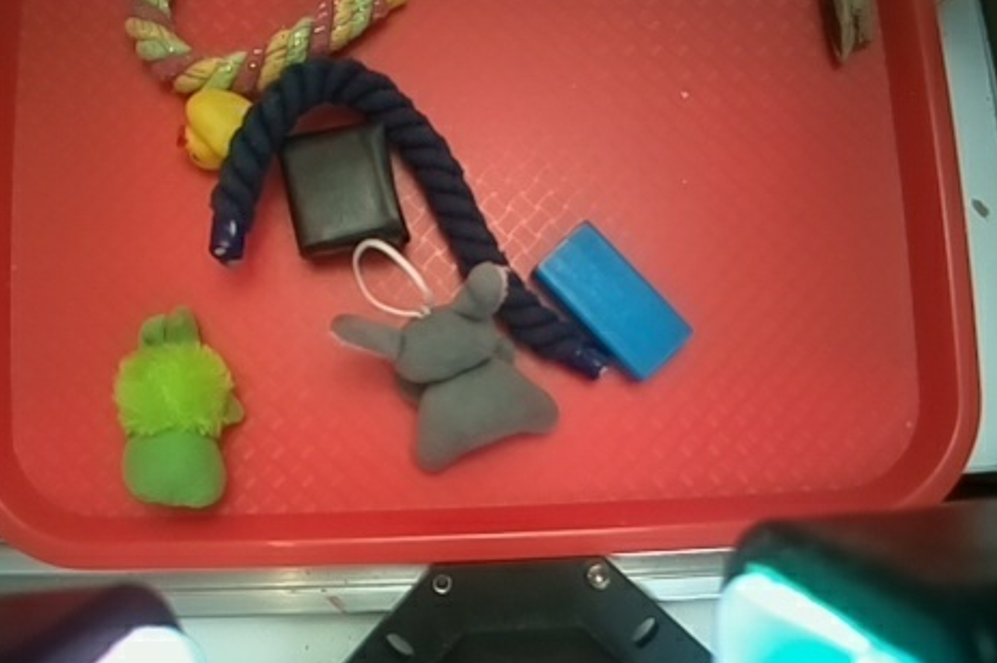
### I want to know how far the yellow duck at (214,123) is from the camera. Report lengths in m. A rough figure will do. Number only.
0.26

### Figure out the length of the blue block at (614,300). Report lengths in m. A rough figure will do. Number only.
0.06

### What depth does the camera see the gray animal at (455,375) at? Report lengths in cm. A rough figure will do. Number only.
25

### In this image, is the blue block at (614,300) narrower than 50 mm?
Yes.

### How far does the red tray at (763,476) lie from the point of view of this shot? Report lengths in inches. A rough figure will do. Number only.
11

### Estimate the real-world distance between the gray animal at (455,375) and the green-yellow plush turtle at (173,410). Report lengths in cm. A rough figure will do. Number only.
10

